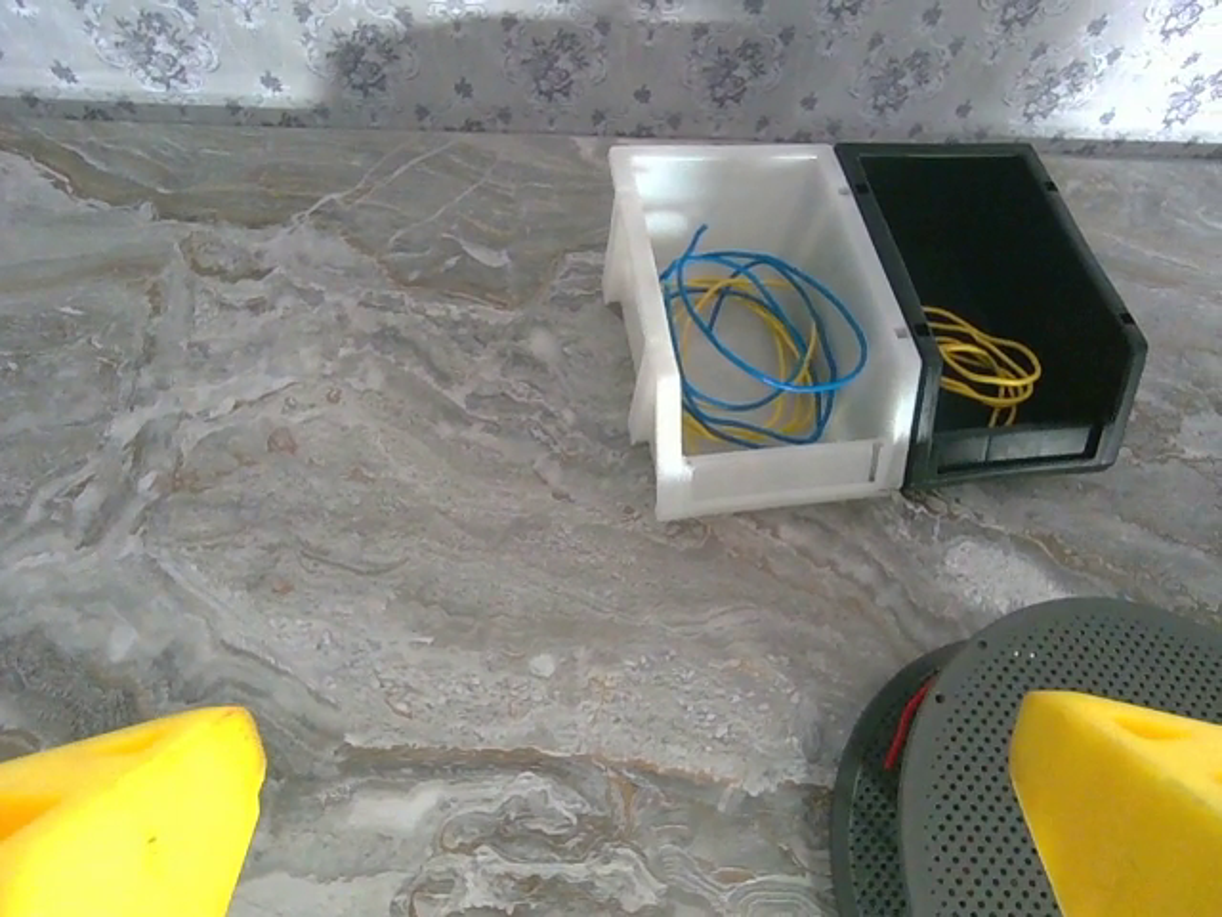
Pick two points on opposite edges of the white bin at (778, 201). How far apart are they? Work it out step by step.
True size ≈ 18.5 cm
Edge pixels: (741, 147), (782, 504)
Size in pixels = √((782 - 741)² + (504 - 147)²) = 359 px
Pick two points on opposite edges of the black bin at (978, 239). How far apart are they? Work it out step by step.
True size ≈ 18.1 cm
Edge pixels: (970, 146), (1037, 470)
Size in pixels = √((1037 - 970)² + (470 - 146)²) = 331 px
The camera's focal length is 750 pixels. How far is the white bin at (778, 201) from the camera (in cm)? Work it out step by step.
Depth = focal length × true size / size in pixels = 750 × 18.5 / 359 = 38.6 cm
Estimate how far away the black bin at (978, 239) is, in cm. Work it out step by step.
Depth = focal length × true size / size in pixels = 750 × 18.1 / 331 = 41.0 cm
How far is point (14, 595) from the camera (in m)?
0.317
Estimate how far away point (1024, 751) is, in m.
0.092
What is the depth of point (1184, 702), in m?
0.287
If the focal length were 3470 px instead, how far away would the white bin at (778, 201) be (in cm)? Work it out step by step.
Depth = focal length × true size / size in pixels = 3470 × 18.5 / 359 = 178.8 cm
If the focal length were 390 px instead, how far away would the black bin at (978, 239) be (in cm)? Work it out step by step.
Depth = focal length × true size / size in pixels = 390 × 18.1 / 331 = 21.3 cm
